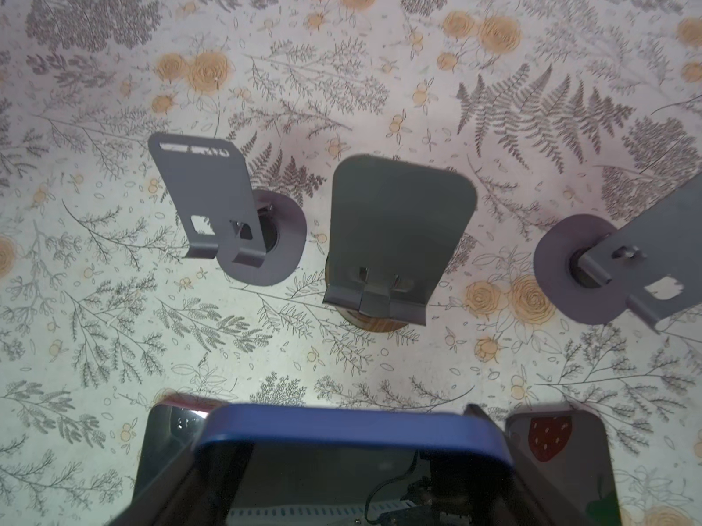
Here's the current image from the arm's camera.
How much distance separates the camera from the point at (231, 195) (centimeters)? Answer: In this image, the depth of the point at (231, 195) is roughly 18.3 cm.
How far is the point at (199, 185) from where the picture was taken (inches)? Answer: Seen from the camera, the point at (199, 185) lies at a depth of 7.1 in.
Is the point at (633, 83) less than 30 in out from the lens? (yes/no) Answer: Yes
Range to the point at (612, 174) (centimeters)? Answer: The camera sees the point at (612, 174) at a depth of 26.0 cm.
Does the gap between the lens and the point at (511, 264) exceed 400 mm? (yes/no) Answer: No
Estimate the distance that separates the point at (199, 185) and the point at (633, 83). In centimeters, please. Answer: distance from the point at (199, 185) to the point at (633, 83) is roughly 38.1 cm
